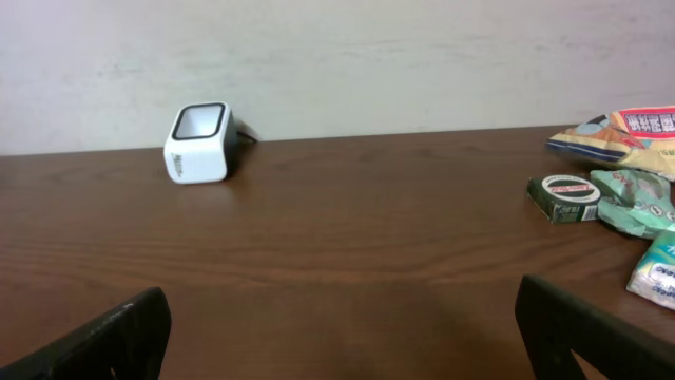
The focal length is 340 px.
Question: The small dark green box seen at (565, 195) - right of the hand or not?
A) Yes B) No
Answer: A

Question: From fingertips to the teal packet seen at (636, 209), what's the distance?
A) 0.725 m B) 1.358 m C) 0.387 m
Answer: C

Question: Robot, how far forward along the approach axis is the small dark green box seen at (565, 195) from your fingertips?
A) 0.267 m B) 0.835 m C) 1.477 m D) 0.472 m
Answer: A

